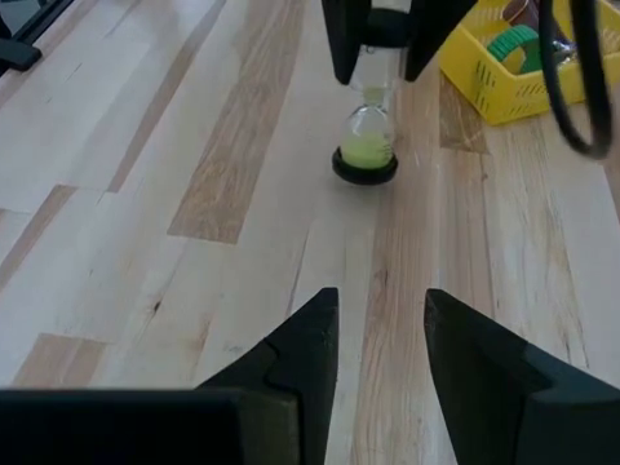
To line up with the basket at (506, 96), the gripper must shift right.
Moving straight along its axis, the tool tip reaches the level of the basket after 0.234 meters.
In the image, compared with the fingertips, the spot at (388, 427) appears lower.
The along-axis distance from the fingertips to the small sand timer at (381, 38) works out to 0.145 meters.
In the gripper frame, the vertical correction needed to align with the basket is 0.042 meters up.
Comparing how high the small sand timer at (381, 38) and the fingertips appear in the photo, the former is higher.
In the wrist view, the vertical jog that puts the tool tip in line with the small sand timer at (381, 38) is 0.074 meters up.
